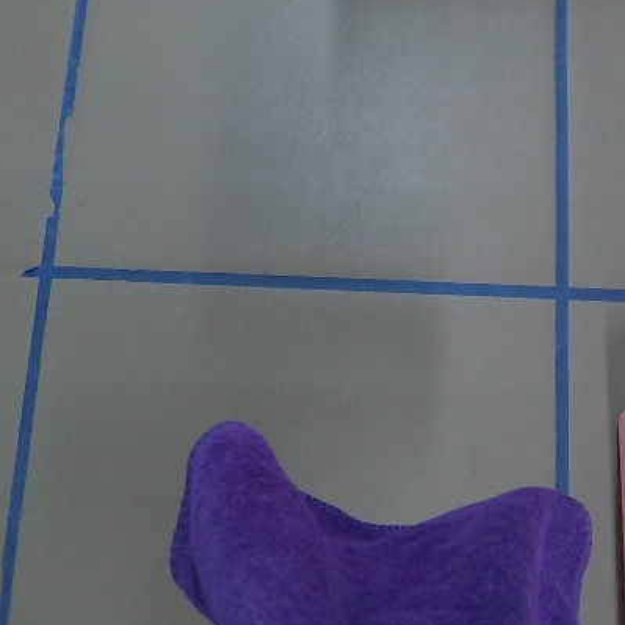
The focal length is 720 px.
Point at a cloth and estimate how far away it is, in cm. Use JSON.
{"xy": [285, 580], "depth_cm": 16.4}
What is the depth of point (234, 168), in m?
0.576
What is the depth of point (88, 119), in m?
0.585
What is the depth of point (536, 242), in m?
0.564
